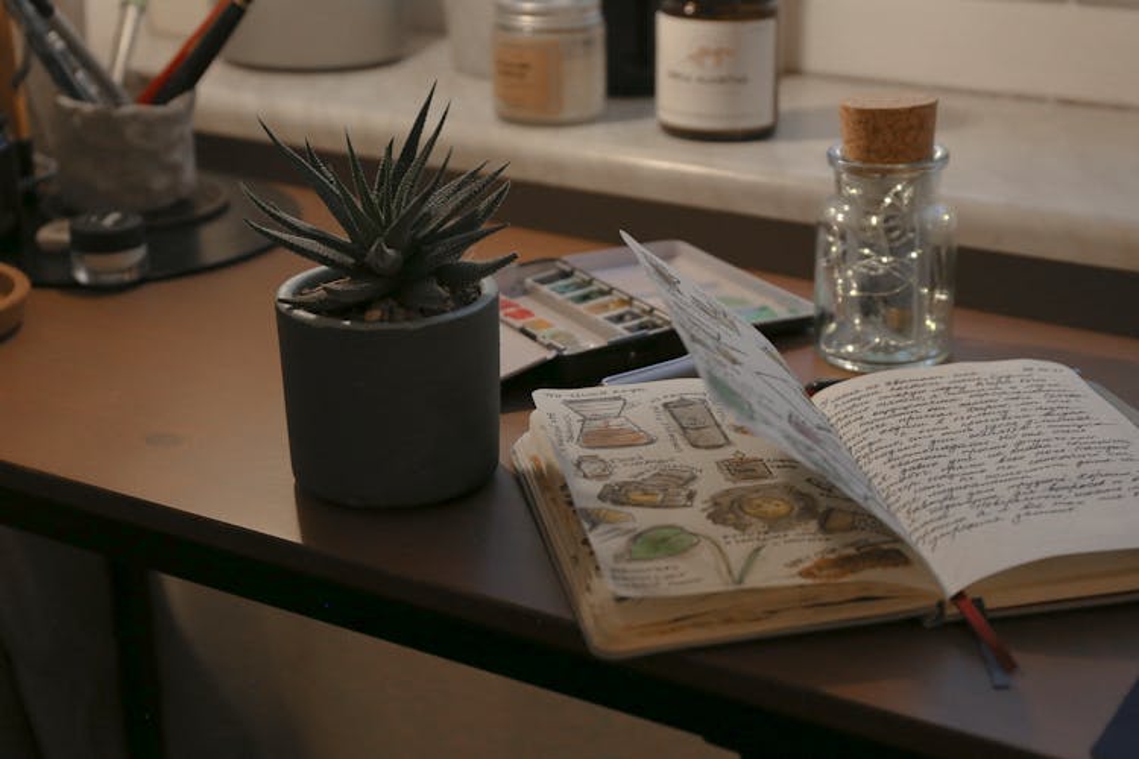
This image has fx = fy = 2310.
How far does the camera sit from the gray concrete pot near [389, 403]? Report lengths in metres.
0.937 m
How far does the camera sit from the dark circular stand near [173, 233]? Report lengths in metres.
1.280 m
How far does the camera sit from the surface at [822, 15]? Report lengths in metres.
1.430 m
